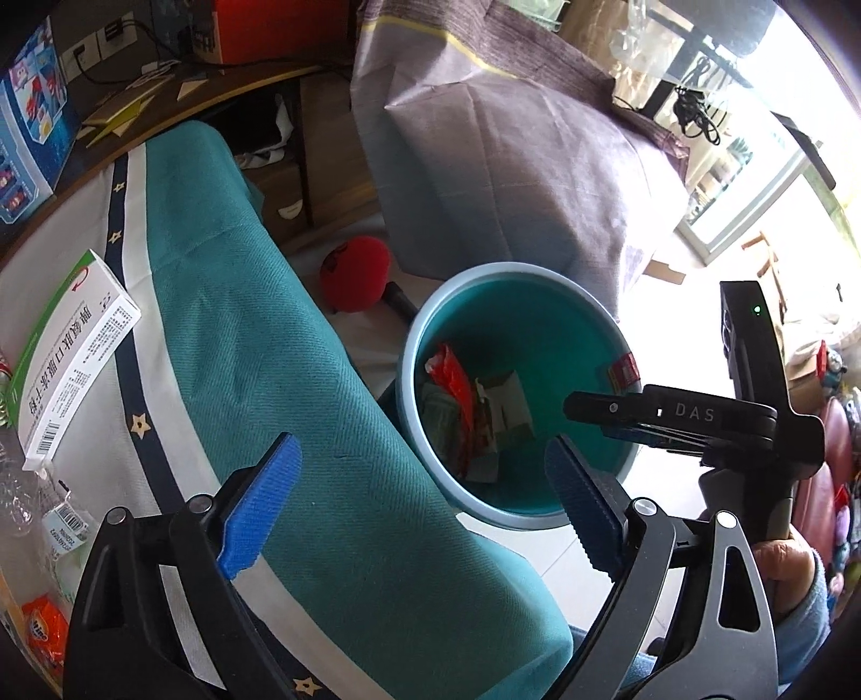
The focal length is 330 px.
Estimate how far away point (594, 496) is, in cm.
7.5
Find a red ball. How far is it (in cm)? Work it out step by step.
Position in the image: (354, 274)
Edge pixels: (355, 236), (355, 313)
Span in the image = 313 - 236 = 77 px
Real span ≈ 15.9 cm
Distance from the camera = focal length · real span / span in the image = 330 · 15.9 / 77 = 68.1 cm
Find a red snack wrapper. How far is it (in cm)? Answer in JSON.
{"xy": [455, 382], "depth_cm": 33.6}
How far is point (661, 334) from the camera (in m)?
0.89
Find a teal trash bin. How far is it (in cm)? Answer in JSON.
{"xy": [560, 336], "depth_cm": 34.6}
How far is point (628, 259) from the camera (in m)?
0.33
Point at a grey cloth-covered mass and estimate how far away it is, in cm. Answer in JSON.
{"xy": [512, 140], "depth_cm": 31.5}
